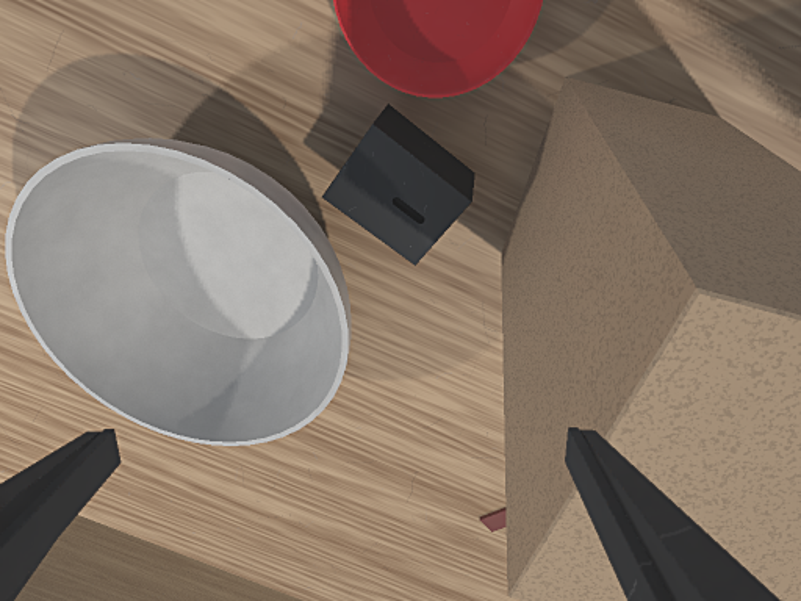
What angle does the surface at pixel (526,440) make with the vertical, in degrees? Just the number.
0

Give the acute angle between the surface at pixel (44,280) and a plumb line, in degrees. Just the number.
14

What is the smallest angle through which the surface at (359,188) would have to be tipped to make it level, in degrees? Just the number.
0

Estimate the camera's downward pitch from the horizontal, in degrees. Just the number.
57

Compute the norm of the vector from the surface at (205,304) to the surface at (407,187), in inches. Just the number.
9

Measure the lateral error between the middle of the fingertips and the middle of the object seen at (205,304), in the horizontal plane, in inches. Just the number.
8

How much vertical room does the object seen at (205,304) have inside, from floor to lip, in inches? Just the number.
3

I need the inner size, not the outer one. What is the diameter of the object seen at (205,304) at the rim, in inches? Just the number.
9

